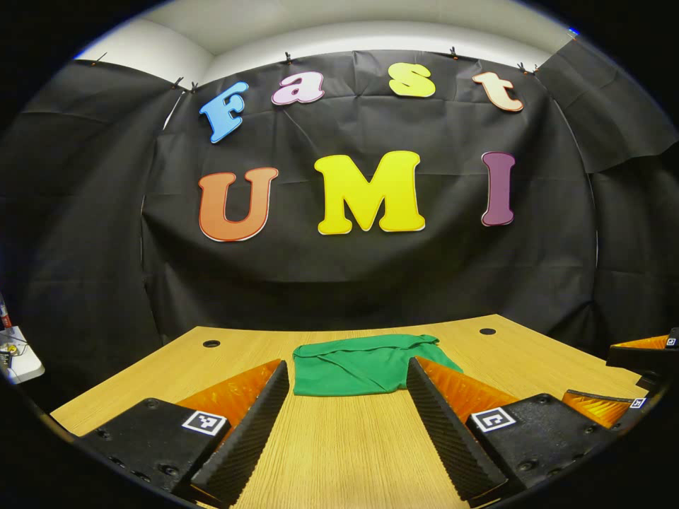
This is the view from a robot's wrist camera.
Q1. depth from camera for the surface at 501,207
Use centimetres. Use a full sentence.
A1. In this image, the depth of the surface at 501,207 is roughly 59.2 centimetres.

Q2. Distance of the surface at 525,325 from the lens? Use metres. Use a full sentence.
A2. In camera coordinates, the surface at 525,325 has a depth of 0.629 metres.

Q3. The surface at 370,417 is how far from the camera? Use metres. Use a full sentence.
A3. Along the camera's viewing axis, the surface at 370,417 is 0.289 metres out.

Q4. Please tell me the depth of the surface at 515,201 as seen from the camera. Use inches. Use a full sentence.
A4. Looking through the camera, the surface at 515,201 is about 23.1 inches away.

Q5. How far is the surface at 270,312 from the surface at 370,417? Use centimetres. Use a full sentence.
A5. The surface at 370,417 lies at a distance from the surface at 270,312 of about 52.9 centimetres.

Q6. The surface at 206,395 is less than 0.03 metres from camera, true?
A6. no

